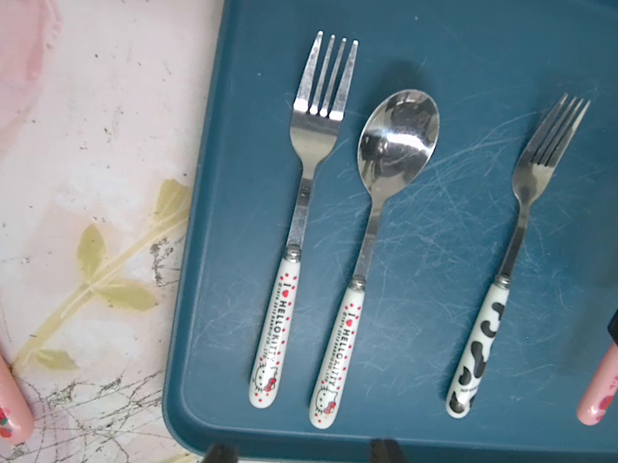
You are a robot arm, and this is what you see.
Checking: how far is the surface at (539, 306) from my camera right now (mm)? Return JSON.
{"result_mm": 261}
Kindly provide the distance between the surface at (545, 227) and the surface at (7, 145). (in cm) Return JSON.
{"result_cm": 27.5}
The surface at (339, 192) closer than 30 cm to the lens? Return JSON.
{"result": true}
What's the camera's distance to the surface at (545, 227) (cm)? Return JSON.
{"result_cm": 24.5}
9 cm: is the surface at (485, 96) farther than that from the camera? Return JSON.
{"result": true}
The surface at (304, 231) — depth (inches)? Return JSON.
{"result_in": 8.4}
